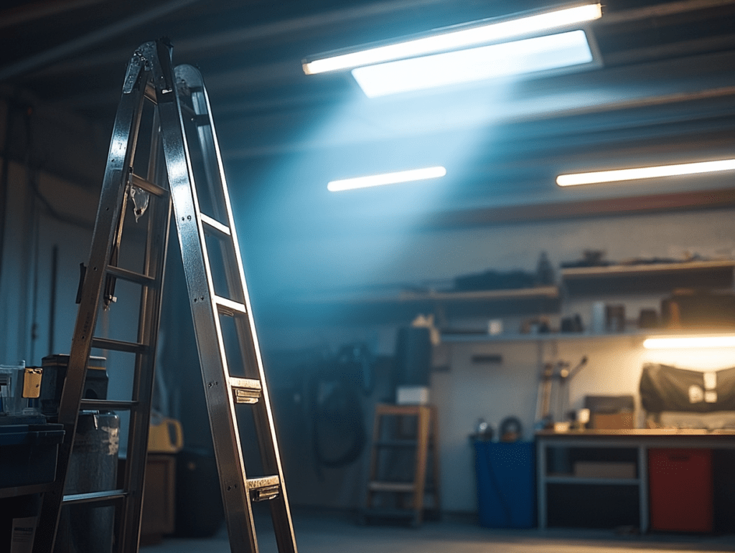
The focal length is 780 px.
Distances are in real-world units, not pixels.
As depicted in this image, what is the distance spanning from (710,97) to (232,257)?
3.97m

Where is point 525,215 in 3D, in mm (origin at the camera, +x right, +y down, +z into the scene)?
(1503, -580, 7410)

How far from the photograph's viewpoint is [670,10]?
4.31m

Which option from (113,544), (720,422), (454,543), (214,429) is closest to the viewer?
(214,429)

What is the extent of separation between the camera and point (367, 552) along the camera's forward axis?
515 centimetres

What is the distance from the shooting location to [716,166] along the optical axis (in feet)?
19.7

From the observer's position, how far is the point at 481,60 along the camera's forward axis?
4684 mm

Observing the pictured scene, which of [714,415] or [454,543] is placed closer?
[454,543]

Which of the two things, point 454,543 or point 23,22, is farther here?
point 454,543

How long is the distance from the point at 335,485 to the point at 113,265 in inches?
211

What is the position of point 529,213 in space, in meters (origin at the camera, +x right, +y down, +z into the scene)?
(1.54, -0.60, 7.40)

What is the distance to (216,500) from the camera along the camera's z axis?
19.9 feet

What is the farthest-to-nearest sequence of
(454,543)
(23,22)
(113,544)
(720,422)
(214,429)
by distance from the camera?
(720,422)
(454,543)
(23,22)
(113,544)
(214,429)

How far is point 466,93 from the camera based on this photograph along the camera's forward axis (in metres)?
5.63

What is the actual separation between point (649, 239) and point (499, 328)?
158 centimetres

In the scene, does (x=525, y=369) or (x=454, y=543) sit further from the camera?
(x=525, y=369)

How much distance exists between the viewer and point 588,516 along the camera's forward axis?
676cm

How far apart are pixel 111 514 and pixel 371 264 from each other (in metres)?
5.15

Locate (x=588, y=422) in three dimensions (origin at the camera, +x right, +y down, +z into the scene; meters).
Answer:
(1.92, 1.26, 6.76)

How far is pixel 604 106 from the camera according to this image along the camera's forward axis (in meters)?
5.51

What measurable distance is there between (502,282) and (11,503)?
5.10 metres

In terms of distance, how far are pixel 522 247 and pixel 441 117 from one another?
2.12 metres

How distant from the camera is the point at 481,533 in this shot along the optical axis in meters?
6.31
